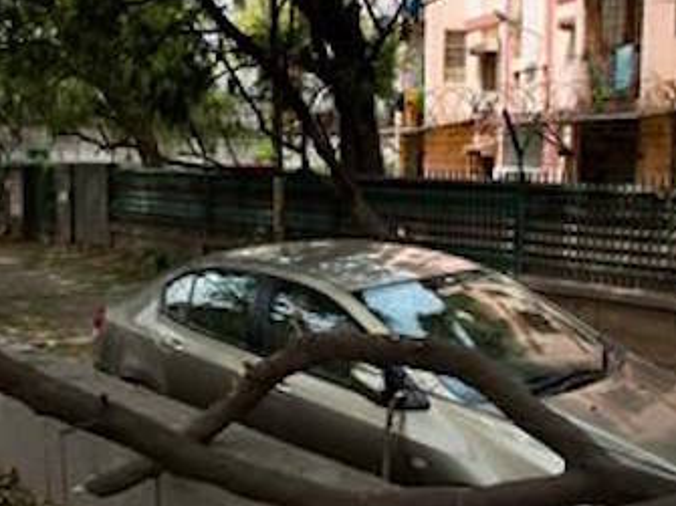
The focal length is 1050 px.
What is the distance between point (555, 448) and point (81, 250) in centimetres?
1753

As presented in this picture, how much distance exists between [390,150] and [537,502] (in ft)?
93.6

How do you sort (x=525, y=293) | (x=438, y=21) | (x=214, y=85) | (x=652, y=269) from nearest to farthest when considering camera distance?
(x=525, y=293), (x=652, y=269), (x=214, y=85), (x=438, y=21)

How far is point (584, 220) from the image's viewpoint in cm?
1021

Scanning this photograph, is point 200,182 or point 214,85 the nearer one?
point 214,85

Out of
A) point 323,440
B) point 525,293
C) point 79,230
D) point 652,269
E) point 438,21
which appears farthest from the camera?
point 438,21

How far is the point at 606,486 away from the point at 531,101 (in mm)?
22421

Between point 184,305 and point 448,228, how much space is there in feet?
18.8

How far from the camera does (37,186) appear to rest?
20.7 m

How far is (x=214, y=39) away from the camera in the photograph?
1274cm

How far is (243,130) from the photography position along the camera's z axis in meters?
20.4

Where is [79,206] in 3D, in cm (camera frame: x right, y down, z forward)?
(-477, -86, 1928)

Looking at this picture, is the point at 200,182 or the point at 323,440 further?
the point at 200,182

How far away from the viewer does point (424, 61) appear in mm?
28982

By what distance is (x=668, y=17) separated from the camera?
61.2ft

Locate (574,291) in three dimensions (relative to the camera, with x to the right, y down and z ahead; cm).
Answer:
(226, 37, 1014)

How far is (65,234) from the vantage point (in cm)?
1968

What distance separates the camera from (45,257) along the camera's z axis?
59.0 ft

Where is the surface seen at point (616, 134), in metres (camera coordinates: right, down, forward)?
(5.47, -2.34, 20.89)

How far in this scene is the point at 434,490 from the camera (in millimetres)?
1659

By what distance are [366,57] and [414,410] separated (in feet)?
25.3

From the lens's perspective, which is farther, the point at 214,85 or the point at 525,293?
the point at 214,85

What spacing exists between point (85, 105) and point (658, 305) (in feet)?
45.5
